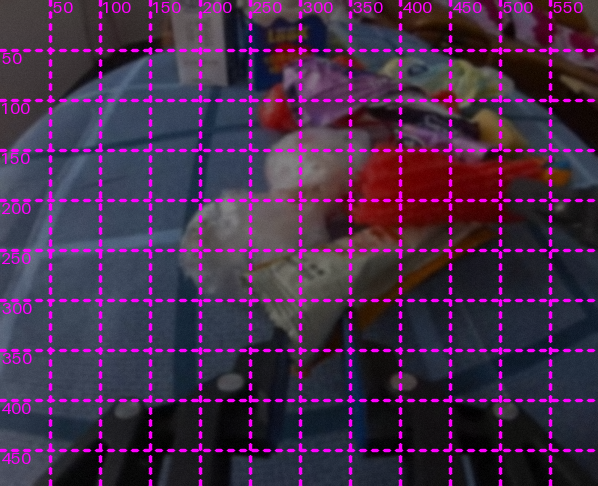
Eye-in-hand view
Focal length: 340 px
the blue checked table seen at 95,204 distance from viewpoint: 19.0 centimetres
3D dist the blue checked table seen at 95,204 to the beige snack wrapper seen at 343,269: 16.7 centimetres
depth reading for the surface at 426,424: 5.9 centimetres
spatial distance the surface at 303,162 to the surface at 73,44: 229.5 centimetres
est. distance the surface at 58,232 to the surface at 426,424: 21.5 centimetres
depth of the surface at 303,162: 15.8 centimetres
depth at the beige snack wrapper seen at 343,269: 12.0 centimetres
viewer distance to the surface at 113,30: 174.4 centimetres
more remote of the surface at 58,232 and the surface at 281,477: the surface at 58,232
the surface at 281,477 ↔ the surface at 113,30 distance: 261.2 centimetres
